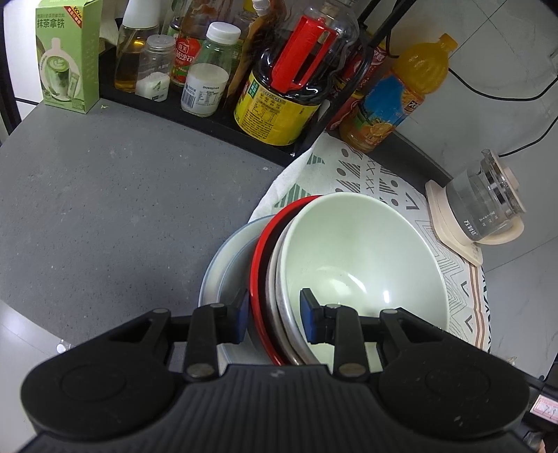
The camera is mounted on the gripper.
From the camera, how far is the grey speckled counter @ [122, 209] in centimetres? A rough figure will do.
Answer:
About 24 centimetres
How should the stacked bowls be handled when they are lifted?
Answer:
Grip the rim firmly and lift slowly.
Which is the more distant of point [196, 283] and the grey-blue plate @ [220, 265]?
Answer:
Point [196, 283]
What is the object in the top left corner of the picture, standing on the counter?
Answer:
It is a green carton.
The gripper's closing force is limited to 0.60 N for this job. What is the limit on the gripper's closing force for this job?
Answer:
0.60 N.
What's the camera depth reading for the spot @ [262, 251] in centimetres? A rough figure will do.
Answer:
About 16 centimetres
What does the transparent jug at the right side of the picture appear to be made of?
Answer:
Clear glass or plastic.
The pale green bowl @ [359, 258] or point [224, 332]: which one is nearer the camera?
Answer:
Point [224, 332]
